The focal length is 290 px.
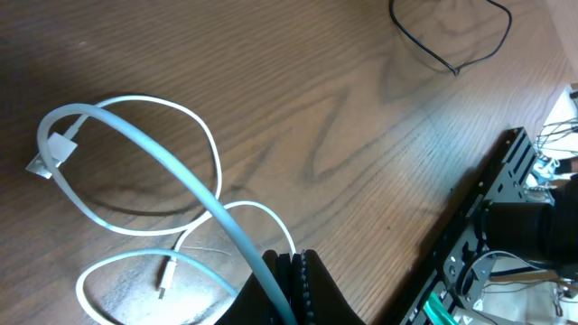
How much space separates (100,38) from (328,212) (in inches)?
8.74

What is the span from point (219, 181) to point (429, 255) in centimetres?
25.3

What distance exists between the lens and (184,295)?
0.665 feet

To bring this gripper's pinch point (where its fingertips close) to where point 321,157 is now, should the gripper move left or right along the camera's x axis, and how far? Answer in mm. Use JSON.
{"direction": "right", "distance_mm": 30}

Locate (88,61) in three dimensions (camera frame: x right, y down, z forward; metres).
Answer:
(-0.132, -0.066, 0.190)

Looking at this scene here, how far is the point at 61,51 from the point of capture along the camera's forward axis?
18.4 centimetres

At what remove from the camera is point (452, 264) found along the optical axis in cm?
31.3

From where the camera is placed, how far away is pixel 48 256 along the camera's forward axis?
16.9cm

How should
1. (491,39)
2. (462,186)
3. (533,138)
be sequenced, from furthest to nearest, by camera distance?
(533,138), (491,39), (462,186)

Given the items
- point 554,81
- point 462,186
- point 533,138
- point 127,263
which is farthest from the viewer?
point 554,81

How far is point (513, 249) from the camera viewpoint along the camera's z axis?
312mm

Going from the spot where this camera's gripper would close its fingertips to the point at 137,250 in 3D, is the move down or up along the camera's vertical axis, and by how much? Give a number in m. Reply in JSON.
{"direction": "down", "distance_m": 0.024}

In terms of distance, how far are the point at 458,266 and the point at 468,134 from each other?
0.619 feet

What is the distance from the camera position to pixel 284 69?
26.7 centimetres

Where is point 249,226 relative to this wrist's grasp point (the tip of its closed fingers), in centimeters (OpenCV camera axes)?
(-3.2, 1.6, 13.7)

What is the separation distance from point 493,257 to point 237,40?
1.211ft

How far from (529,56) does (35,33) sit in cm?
71.9

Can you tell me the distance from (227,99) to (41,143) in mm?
122

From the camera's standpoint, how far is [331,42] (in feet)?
0.985

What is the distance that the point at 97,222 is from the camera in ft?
0.599

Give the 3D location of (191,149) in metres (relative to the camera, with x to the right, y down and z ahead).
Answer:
(-0.074, -0.010, 0.217)

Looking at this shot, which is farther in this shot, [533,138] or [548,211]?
[533,138]

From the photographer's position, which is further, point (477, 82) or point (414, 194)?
point (477, 82)

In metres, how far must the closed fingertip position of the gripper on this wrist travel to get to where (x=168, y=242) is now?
0.137

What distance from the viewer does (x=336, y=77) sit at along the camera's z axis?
0.297 metres

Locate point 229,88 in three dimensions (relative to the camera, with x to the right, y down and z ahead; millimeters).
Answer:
(-50, -60, 238)

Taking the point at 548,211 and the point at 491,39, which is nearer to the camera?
the point at 548,211
